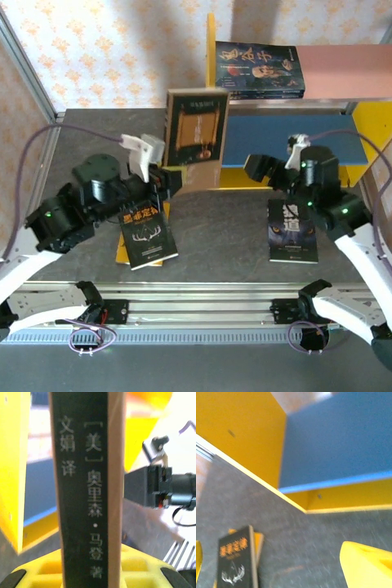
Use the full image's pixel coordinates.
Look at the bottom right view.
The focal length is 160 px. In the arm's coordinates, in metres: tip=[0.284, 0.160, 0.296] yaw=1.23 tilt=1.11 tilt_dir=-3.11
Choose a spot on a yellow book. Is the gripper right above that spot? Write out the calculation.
Yellow book: pixel (258, 541)
Going straight down, the gripper lands at: (364, 570)
Error right in the image ≈ -0.244 m
Error up in the image ≈ 0.084 m
Image right, in the arm's axes = (cos(yaw), sin(yaw)) = (cos(1.23), sin(1.23)) = (0.334, 0.942)
Image up, in the arm's axes = (-sin(yaw), cos(yaw)) = (-0.942, 0.334)
Move = error right · image right + error up · image up = -0.244 · (0.334, 0.942) + 0.084 · (-0.942, 0.334) = (-0.161, -0.202) m
New position = tip + move = (0.284, 0.160) + (-0.161, -0.202) = (0.123, -0.042) m
Length of the move = √((-0.161)² + (-0.202)²) = 0.258 m
Lined up (within 0.02 m)? 0.258 ≥ 0.02, so no
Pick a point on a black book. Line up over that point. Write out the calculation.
Black book: pixel (237, 559)
Going straight down, the gripper lands at: (364, 570)
Error right in the image ≈ -0.303 m
Error up in the image ≈ 0.039 m
Image right, in the arm's axes = (cos(yaw), sin(yaw)) = (cos(1.23), sin(1.23)) = (0.334, 0.942)
Image up, in the arm's axes = (-sin(yaw), cos(yaw)) = (-0.942, 0.334)
Move = error right · image right + error up · image up = -0.303 · (0.334, 0.942) + 0.039 · (-0.942, 0.334) = (-0.138, -0.272) m
New position = tip + move = (0.284, 0.160) + (-0.138, -0.272) = (0.146, -0.112) m
Length of the move = √((-0.138)² + (-0.272)²) = 0.305 m
Lined up already (within 0.02 m)? 0.305 ≥ 0.02, so no
